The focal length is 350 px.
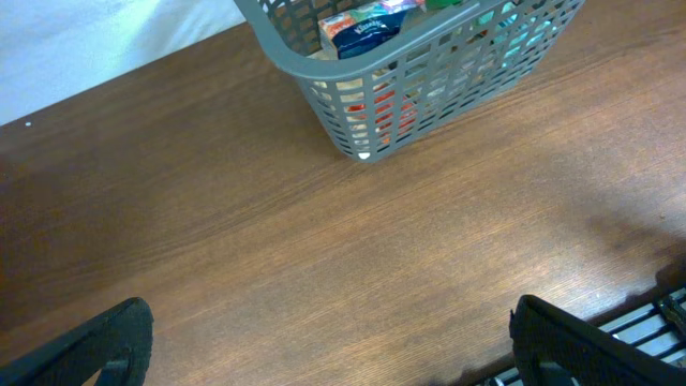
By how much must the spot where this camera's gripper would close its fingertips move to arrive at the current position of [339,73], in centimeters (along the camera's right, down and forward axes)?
(-0.3, -12.9, 18.3)

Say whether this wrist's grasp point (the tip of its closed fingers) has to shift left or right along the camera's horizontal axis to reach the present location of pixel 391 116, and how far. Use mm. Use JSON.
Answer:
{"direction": "right", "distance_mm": 59}

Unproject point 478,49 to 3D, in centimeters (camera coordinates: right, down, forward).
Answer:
(15.4, -16.5, 39.7)

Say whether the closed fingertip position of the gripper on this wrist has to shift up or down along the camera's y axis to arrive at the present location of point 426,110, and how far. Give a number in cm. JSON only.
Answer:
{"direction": "up", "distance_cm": 14.3}

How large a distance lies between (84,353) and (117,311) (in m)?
0.012

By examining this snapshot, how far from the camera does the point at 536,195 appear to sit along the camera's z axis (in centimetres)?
50.0

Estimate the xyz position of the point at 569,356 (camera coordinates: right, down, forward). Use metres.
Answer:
(0.047, 0.034, 0.072)

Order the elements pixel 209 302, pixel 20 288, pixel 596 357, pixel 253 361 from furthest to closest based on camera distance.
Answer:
pixel 20 288 > pixel 209 302 > pixel 253 361 > pixel 596 357

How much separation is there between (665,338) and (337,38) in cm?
57.0

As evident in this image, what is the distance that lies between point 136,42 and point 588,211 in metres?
0.821

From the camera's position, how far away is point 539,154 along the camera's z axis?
52.2 centimetres

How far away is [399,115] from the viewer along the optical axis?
43.3cm

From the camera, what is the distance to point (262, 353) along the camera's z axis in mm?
471

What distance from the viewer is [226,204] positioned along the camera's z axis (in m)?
0.560

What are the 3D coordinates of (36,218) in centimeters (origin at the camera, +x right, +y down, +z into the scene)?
(-53.4, 4.3, 59.8)

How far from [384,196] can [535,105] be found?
0.286 meters

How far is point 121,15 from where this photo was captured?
60.8 centimetres

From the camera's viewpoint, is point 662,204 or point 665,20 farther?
point 665,20

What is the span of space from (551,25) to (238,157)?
0.485 metres

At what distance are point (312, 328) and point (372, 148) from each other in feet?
0.860

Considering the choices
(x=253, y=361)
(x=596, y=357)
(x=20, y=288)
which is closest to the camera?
(x=596, y=357)

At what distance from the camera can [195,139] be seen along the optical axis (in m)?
0.614

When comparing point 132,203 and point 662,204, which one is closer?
point 662,204

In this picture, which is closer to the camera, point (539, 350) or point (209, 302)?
point (539, 350)

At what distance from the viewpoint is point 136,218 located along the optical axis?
0.572 metres

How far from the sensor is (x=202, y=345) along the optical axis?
48.4 centimetres

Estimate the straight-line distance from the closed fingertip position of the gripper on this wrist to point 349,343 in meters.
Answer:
0.402
